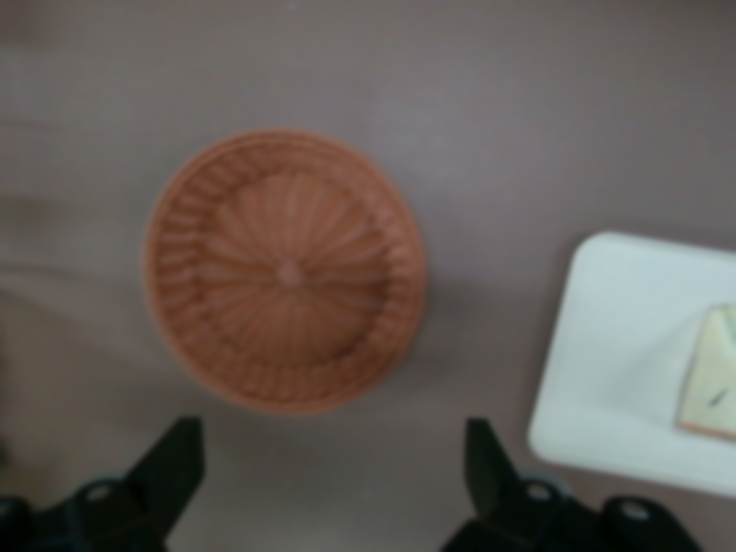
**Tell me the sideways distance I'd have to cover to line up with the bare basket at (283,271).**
left: 8.3 centimeters

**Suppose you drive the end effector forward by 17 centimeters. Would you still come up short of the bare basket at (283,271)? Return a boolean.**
true

